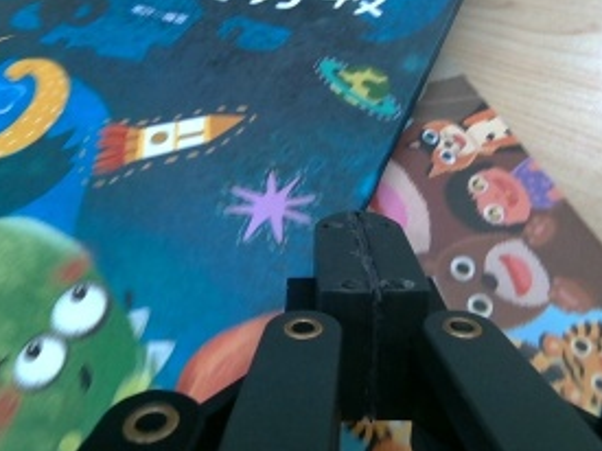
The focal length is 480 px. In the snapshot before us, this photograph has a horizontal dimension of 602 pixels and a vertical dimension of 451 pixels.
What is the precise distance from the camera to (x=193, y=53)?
0.556 ft

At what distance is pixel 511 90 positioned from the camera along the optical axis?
0.166 meters

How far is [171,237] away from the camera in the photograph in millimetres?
110

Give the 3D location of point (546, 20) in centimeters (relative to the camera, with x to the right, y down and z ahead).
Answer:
(9.6, -8.0, 18.2)

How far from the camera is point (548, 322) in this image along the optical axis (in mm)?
103

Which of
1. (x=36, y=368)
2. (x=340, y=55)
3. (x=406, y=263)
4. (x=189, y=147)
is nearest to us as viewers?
(x=406, y=263)

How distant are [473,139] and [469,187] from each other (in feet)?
0.055

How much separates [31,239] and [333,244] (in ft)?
0.265

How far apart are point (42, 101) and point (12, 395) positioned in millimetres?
91

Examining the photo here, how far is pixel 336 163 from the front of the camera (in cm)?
12.6

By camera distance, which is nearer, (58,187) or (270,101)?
(58,187)

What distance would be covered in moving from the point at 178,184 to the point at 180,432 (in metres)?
0.079

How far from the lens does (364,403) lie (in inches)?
3.18

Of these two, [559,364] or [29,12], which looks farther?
[29,12]

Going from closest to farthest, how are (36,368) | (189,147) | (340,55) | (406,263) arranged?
(406,263) → (36,368) → (189,147) → (340,55)

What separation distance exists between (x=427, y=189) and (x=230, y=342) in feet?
0.216

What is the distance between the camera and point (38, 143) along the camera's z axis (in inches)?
5.57

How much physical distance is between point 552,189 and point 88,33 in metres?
0.164

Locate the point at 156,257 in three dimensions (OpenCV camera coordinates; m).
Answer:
(-0.031, 0.007, 0.105)

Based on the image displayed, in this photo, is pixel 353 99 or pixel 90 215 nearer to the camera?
pixel 90 215

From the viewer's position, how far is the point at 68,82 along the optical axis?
0.518ft

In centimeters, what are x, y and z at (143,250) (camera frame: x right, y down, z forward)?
(-3.5, 0.6, 10.6)

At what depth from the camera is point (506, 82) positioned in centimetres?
16.8
